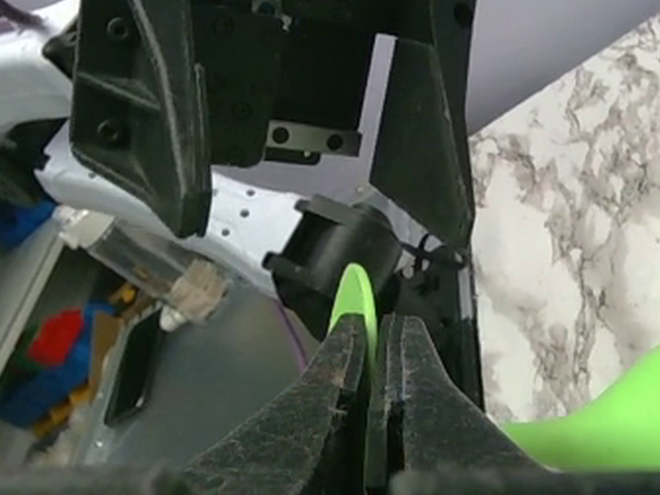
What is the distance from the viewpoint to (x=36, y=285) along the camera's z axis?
247.9 centimetres

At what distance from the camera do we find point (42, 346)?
2.50m

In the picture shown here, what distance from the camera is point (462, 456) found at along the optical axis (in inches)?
3.11

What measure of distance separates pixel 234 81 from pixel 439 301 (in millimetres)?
394

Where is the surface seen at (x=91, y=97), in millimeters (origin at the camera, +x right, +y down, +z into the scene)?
(-67, -43, 226)

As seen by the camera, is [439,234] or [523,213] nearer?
[439,234]

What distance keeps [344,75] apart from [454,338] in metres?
0.34

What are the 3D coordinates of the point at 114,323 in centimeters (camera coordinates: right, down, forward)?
(-70.6, 25.0, 266.1)

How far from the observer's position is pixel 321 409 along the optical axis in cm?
9.6

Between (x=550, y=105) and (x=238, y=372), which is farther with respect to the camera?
(x=238, y=372)

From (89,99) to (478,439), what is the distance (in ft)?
0.58

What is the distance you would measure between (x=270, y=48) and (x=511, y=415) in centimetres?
33.4

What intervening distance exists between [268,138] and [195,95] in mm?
77

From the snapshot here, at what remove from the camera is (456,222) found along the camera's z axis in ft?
0.68

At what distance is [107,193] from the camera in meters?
0.56

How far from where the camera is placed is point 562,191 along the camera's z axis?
0.60m

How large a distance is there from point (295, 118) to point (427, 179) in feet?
0.22

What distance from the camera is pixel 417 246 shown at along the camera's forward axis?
2.195 feet

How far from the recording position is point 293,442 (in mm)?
86

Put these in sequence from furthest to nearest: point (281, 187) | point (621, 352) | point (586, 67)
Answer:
point (281, 187), point (586, 67), point (621, 352)

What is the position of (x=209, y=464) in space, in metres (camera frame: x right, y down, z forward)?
(-0.012, 0.022, 0.079)

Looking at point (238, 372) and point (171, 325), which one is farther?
point (171, 325)

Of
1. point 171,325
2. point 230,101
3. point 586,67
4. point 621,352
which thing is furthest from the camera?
point 171,325
